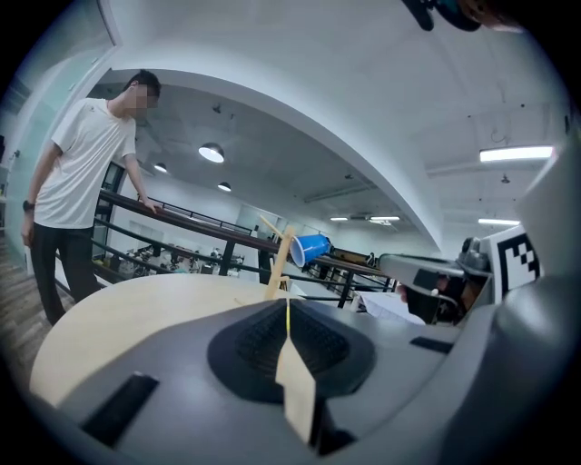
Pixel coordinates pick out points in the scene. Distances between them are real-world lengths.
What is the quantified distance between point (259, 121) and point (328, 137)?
7.825ft

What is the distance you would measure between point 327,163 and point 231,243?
12.056 ft

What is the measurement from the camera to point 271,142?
129.76 inches

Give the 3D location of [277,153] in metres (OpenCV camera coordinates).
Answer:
(-0.362, -2.367, 3.755)

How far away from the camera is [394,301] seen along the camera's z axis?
108.7 cm

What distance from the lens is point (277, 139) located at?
314.2cm

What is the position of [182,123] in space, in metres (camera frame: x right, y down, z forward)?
(-3.116, -3.173, 2.767)

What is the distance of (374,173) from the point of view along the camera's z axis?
58.20 inches

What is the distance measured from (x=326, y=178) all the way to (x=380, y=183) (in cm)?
313.4

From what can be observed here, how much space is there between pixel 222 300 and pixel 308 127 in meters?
1.497

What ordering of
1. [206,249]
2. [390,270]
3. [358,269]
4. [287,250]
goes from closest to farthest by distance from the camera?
1. [390,270]
2. [287,250]
3. [358,269]
4. [206,249]

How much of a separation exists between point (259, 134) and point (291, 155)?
1.111 metres

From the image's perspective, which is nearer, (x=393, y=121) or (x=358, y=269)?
(x=358, y=269)

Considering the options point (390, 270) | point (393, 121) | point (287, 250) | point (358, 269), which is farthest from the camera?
point (393, 121)

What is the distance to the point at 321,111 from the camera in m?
1.061

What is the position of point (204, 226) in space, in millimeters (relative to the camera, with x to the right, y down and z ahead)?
(-568, -37, 835)

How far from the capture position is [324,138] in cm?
121.2

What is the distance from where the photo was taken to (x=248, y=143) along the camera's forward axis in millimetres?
3574

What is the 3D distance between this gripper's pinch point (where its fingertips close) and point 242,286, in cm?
65.2

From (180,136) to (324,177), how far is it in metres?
5.264

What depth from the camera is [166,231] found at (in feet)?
17.652

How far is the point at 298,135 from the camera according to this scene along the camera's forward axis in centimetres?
283.1

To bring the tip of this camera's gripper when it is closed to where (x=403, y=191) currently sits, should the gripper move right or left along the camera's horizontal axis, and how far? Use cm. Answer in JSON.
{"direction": "right", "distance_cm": 173.4}

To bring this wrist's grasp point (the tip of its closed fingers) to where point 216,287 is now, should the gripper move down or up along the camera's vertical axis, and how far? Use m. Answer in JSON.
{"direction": "down", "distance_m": 0.197}

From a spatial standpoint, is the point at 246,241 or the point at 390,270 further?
the point at 246,241

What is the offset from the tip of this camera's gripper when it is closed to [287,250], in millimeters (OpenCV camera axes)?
(-13, -13, 193)

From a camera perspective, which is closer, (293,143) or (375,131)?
(375,131)
